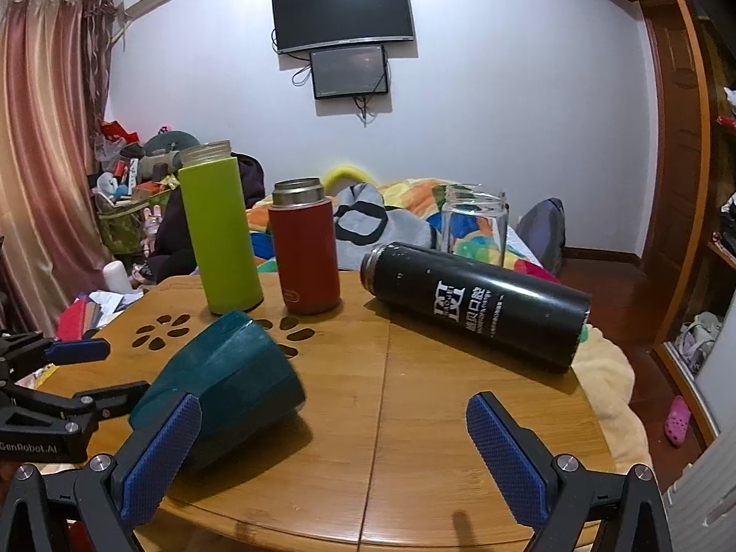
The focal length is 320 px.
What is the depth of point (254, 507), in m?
0.141
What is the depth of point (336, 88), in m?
1.398
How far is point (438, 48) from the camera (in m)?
1.208
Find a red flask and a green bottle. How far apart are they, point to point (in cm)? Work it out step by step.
Red flask: pixel (302, 229), depth ≈ 27.5 cm
Green bottle: pixel (211, 180), depth ≈ 26.9 cm
Gap across the image ≈ 10.2 cm
Depth gap = 27.5 - 26.9 = 0.6 cm
Distance = √(gap across the image² + depth gap²) = √(10.2² + 0.6²) = 10.2 cm
